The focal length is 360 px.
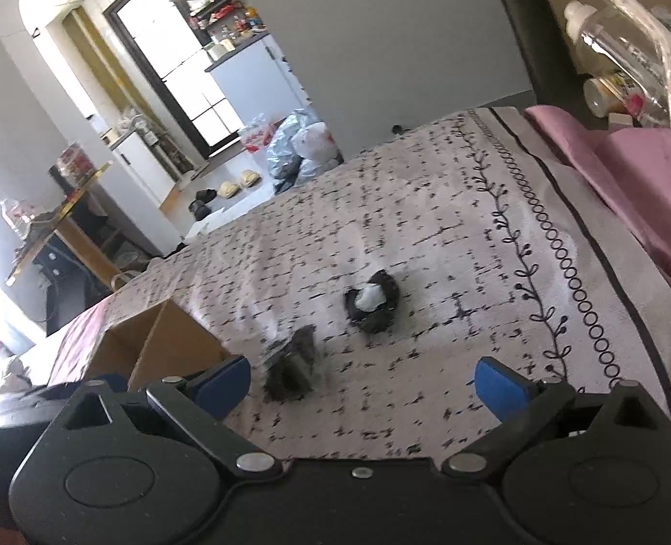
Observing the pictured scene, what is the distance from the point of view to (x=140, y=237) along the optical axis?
1.752m

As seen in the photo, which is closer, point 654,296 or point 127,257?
point 654,296

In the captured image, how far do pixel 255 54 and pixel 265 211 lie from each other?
2.209 m

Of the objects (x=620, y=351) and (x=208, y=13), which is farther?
(x=208, y=13)

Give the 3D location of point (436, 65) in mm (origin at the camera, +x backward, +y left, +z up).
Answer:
(-1224, -387, 826)

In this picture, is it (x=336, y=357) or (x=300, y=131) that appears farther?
(x=300, y=131)

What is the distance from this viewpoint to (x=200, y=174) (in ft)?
9.935

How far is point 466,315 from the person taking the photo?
0.263 metres

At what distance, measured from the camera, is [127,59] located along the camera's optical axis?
8.177 feet

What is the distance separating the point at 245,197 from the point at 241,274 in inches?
63.31

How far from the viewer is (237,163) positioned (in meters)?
2.606

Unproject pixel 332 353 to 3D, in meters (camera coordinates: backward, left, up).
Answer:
(-0.317, 0.003, -0.072)

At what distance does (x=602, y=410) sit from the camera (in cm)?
6.1

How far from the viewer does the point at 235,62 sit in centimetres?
222.6

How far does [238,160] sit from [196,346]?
103.24 inches

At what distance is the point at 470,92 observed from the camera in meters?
1.284

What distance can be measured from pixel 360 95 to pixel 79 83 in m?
2.792
